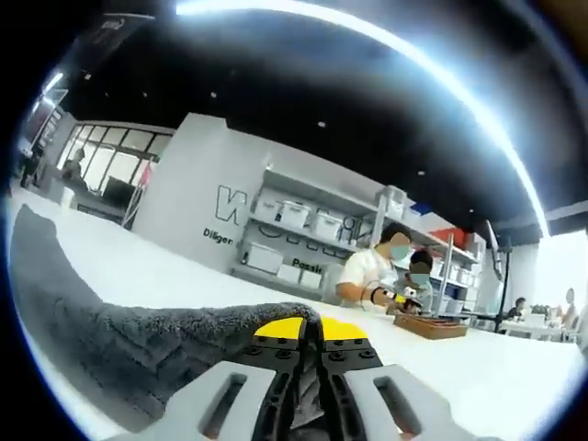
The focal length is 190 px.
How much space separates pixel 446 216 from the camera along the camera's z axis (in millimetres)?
3420

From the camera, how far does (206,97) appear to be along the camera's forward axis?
206.3cm

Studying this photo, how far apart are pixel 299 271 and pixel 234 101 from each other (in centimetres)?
239.6

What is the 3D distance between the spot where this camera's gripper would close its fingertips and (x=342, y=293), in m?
1.100

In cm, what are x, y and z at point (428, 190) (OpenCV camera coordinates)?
(215.1, -67.8, 286.5)

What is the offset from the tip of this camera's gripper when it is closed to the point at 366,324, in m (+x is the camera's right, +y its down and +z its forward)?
(0.223, 0.311, 0.533)

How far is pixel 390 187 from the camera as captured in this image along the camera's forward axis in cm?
249.7

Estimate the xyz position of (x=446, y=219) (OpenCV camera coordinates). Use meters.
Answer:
(3.156, -0.234, 3.541)

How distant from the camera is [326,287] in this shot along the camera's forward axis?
141.4 centimetres

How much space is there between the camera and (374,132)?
2131 mm

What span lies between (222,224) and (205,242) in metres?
0.350

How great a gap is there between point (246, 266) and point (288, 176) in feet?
3.616

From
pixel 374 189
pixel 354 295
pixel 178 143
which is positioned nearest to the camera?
pixel 354 295

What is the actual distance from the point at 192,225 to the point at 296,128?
78.15 inches

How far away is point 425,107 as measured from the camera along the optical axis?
4.732ft

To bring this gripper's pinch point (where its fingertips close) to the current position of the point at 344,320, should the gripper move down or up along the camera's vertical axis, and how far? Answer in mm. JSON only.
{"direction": "down", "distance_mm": 287}

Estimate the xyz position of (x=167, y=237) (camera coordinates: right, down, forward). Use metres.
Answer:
(-1.955, 0.113, 2.276)

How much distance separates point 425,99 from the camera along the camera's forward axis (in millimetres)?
1352

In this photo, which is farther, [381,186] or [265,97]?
[381,186]

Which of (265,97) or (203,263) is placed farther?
(203,263)

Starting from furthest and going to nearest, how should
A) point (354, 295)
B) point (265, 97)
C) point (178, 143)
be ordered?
point (178, 143), point (265, 97), point (354, 295)

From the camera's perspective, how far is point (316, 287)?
2329 millimetres

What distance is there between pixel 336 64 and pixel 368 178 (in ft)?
6.835

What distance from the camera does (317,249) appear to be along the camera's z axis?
2750mm

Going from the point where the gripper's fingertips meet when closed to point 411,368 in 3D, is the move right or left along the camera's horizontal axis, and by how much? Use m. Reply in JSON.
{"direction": "right", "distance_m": 0.206}

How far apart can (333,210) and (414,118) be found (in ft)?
5.705

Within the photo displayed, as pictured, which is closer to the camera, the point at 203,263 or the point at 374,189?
the point at 203,263
